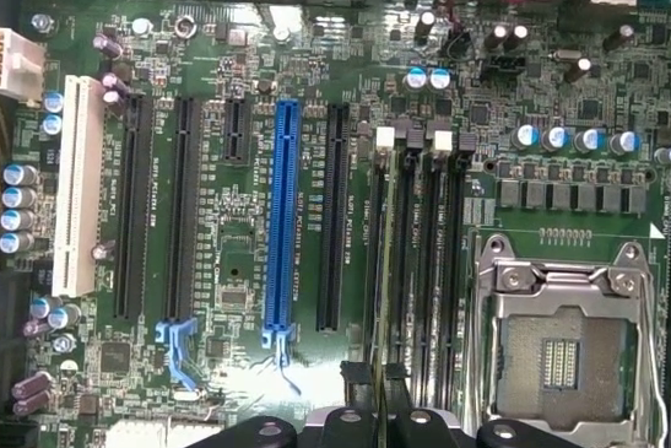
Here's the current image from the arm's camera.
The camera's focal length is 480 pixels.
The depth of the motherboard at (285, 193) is 19.2 cm.
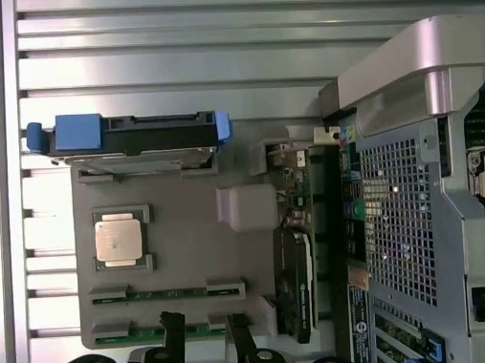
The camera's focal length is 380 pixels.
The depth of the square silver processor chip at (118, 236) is 35.3 cm.
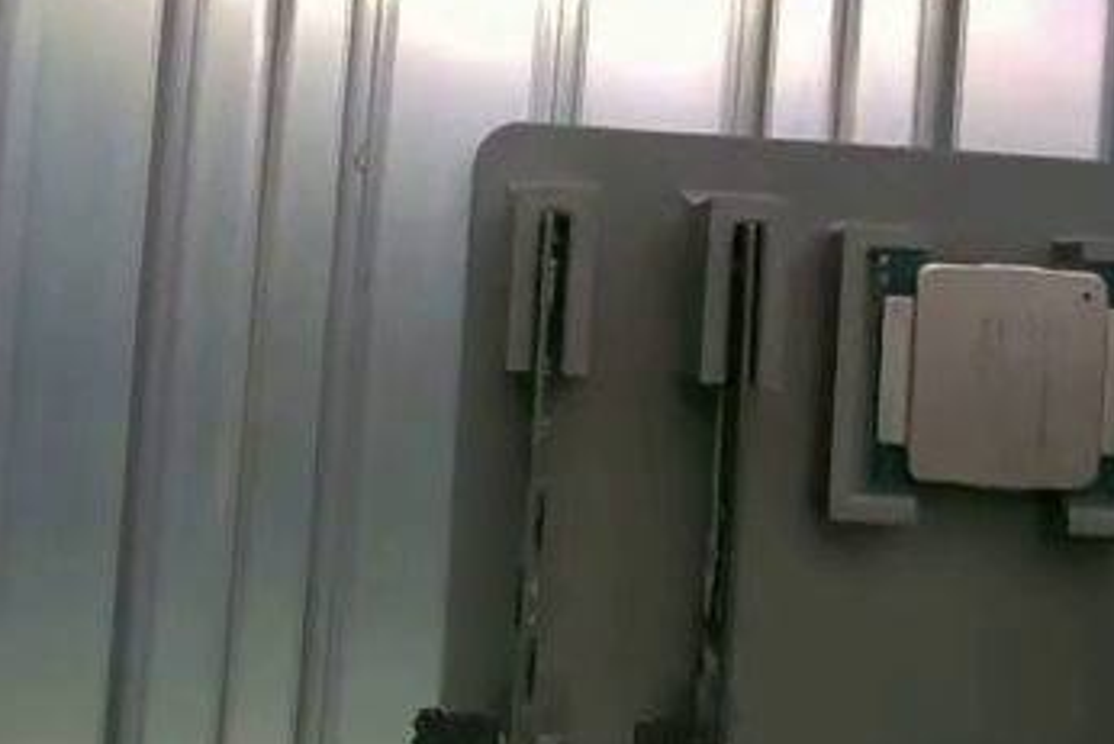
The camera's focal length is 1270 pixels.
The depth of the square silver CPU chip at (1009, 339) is 24.4 cm.
